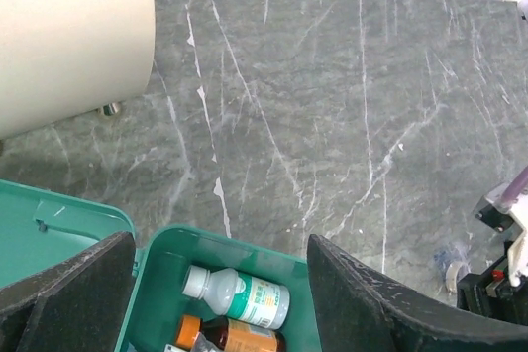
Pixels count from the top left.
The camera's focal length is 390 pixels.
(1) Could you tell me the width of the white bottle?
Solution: 42 mm
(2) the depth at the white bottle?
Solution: 358 mm
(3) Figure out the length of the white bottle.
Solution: 100 mm
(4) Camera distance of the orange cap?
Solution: 344 mm
